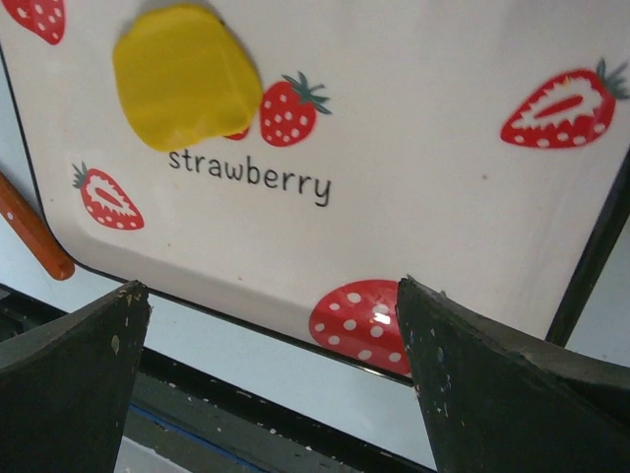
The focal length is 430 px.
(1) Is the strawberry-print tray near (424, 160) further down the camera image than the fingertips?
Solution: No.
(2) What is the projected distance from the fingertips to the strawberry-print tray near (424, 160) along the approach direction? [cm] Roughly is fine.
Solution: 7 cm along the approach axis.
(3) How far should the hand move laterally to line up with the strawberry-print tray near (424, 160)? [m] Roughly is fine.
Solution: Something like 0.07 m to the right.
